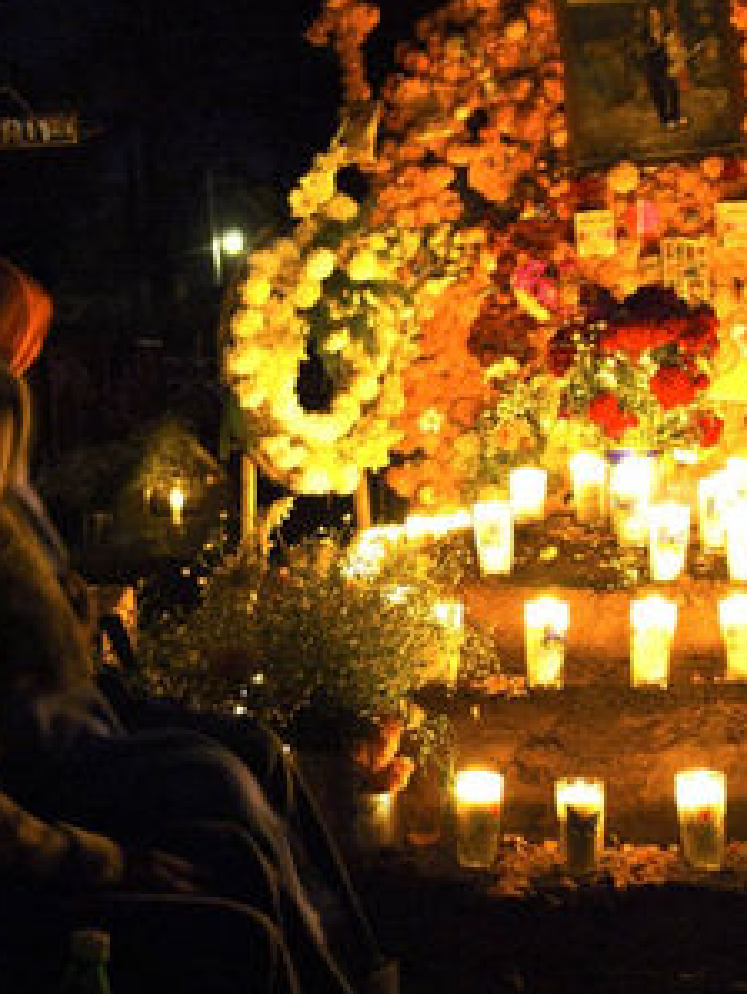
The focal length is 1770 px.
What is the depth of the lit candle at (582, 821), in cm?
551.6
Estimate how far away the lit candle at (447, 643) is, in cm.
680.5
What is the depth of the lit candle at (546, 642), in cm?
673.4
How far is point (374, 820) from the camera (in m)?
5.664
